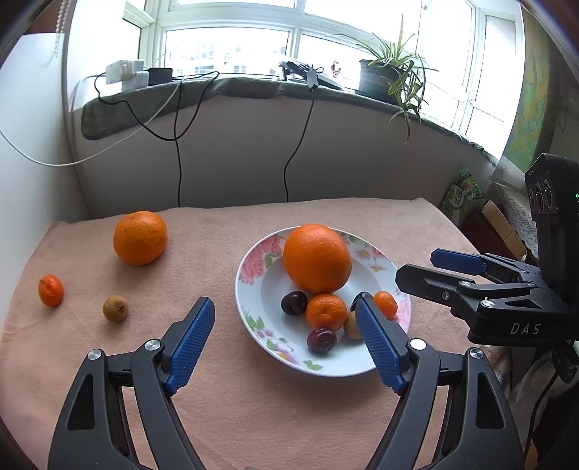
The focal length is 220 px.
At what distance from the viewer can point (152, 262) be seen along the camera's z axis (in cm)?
23.5

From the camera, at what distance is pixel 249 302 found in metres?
0.189

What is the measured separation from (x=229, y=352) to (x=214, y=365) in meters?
0.018

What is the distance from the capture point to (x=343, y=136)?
454mm

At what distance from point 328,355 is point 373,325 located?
0.324ft

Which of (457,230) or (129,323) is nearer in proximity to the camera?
(129,323)

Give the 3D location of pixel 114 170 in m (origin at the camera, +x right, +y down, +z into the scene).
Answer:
(-0.361, -0.149, 0.350)

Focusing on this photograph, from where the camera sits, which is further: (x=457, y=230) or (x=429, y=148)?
(x=429, y=148)

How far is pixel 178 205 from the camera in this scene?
1.460 feet

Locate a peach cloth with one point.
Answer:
(217, 380)

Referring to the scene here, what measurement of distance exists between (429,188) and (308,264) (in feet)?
2.308

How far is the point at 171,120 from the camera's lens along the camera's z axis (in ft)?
1.091

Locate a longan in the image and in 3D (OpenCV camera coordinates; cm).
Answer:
(115, 308), at (-16.5, 6.6, 16.2)

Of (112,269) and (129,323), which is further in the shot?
(112,269)

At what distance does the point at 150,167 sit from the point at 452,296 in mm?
493

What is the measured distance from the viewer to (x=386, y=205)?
0.408 m

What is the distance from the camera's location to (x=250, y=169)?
44.4cm

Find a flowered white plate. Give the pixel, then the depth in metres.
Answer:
[261,289], 0.210 metres

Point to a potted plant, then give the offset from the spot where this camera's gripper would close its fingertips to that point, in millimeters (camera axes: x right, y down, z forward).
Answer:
(391, 76), offset (256, -430, 252)

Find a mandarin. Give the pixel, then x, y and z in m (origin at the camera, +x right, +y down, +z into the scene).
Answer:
(326,312), at (0.035, 0.061, 0.180)

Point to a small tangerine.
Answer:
[51, 290]

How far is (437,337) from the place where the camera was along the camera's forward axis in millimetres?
194

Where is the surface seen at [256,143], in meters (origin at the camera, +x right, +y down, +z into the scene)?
(-0.057, -0.194, 0.412)
